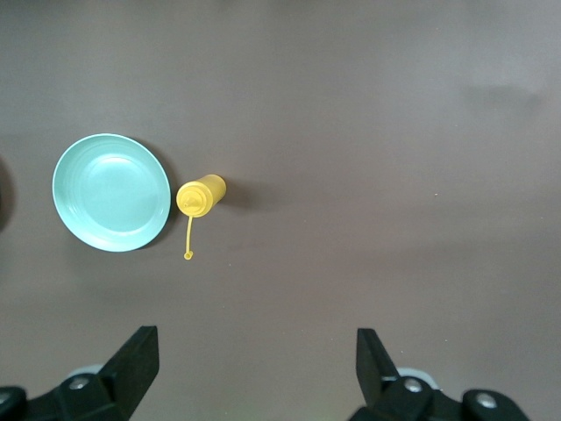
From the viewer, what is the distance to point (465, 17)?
528 mm

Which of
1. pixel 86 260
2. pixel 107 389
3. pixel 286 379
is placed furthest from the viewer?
pixel 286 379

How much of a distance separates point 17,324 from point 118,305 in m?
0.204

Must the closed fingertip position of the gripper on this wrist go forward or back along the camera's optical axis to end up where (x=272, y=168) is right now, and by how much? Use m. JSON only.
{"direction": "forward", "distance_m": 0.412}

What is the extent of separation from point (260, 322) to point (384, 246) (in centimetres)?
26.7

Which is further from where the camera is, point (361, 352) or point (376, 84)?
point (376, 84)

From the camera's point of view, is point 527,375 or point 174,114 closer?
point 174,114

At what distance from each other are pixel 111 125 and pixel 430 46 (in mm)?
538

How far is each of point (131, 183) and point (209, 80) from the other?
0.719 feet

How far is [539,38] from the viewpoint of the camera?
0.533m

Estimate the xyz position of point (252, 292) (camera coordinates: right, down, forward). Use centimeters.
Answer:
(-5.6, 14.8, 62.2)

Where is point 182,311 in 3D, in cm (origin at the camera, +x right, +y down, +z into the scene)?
(-18.7, 18.6, 63.2)

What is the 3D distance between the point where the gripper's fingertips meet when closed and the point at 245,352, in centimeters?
53.0

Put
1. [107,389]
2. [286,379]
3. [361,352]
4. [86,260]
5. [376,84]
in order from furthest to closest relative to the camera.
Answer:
1. [286,379]
2. [86,260]
3. [376,84]
4. [361,352]
5. [107,389]

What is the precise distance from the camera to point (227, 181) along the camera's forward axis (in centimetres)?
58.2

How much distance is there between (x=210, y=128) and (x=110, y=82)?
17.9 centimetres

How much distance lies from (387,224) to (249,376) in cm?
39.4

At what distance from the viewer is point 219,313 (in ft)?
2.071

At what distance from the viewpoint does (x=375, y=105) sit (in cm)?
55.5

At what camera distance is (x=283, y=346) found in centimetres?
64.3

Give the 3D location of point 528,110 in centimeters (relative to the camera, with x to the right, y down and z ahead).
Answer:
(40.5, -16.8, 55.4)

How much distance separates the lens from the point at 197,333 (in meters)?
0.640

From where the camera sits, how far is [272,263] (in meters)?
0.610

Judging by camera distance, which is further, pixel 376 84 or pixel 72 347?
pixel 72 347

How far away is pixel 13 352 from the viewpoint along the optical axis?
2.140 ft

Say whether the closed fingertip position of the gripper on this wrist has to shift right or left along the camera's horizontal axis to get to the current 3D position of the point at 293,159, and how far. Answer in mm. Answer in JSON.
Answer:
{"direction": "right", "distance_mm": 28}

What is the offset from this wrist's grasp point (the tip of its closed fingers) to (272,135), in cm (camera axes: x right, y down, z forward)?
(-0.7, -18.7, 40.1)
